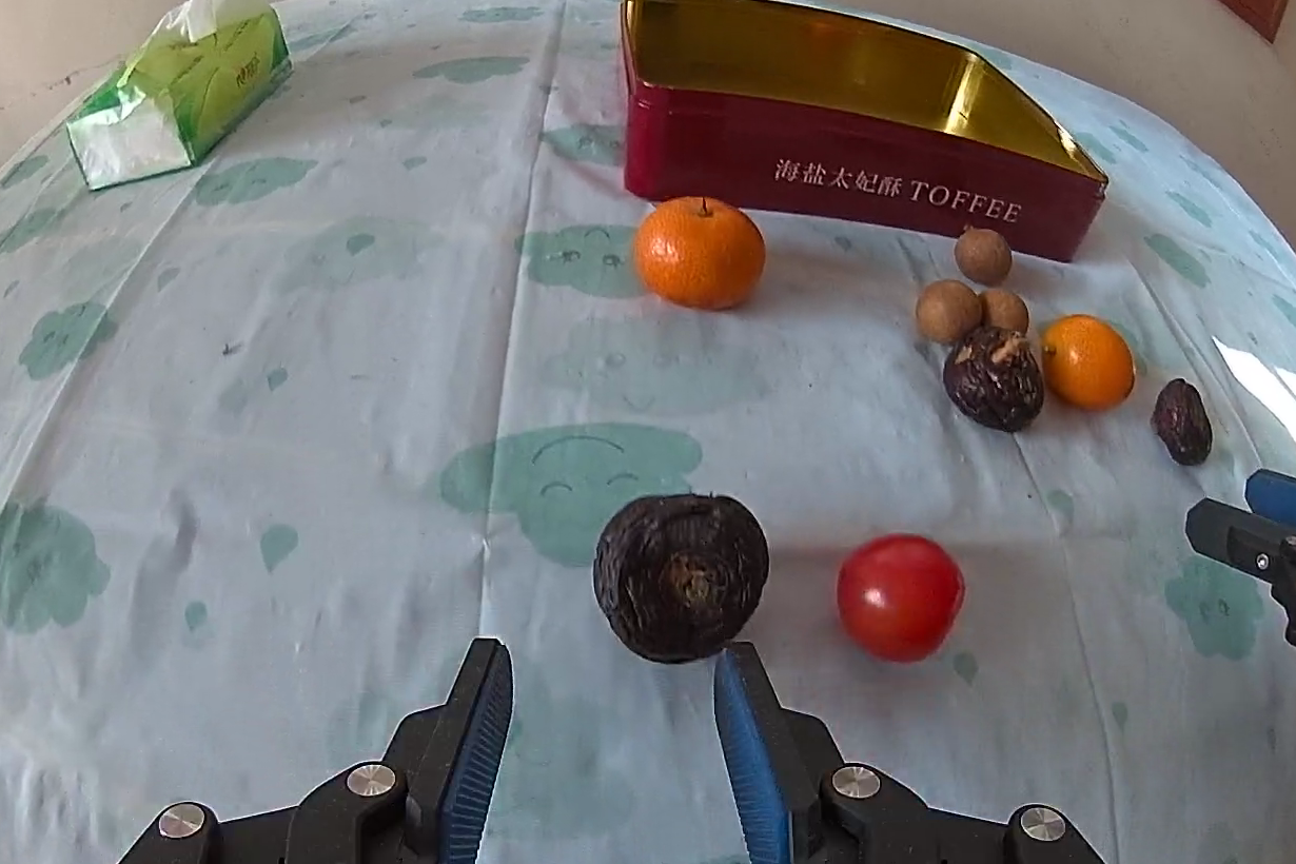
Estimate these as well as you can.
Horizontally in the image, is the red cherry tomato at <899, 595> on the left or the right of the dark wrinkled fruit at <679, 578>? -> right
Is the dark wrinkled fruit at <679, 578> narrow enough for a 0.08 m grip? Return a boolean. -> true
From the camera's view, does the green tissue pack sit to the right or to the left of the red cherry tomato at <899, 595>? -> left
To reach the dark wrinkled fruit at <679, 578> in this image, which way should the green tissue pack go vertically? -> down
